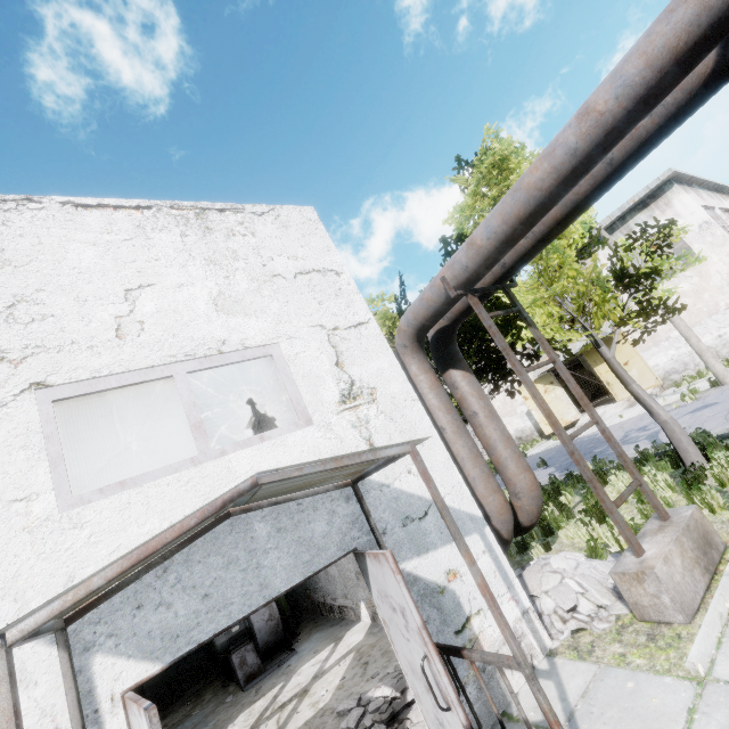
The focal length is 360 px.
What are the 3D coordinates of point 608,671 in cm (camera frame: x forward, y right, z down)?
(395, 265, 333)

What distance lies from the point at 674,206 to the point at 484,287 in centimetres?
2147

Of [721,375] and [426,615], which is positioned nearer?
[426,615]

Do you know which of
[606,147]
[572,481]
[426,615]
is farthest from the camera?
[572,481]

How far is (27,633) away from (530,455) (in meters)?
25.8

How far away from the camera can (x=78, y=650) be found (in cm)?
300

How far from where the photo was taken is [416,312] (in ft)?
21.1

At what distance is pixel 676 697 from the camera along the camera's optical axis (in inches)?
130

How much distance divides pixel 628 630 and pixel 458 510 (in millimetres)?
2298

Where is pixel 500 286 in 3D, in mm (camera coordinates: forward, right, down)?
(6297, 2351, -1348)

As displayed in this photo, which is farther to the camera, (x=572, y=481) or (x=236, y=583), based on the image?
(x=572, y=481)

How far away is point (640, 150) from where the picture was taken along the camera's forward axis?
14.4ft

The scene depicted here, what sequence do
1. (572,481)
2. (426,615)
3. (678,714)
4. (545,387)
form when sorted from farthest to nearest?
(545,387) → (572,481) → (426,615) → (678,714)

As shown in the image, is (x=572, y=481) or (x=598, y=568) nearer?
(x=598, y=568)

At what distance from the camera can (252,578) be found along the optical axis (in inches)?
148

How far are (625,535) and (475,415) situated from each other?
2987 millimetres

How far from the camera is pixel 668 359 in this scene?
2144 cm

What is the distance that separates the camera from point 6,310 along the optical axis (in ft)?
13.1

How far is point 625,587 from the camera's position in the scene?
14.7 ft

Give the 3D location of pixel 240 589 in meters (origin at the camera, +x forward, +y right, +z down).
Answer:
(3.67, -1.24, 2.26)

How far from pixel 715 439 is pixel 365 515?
359 inches

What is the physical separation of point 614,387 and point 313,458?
25846mm

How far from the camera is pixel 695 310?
788 inches
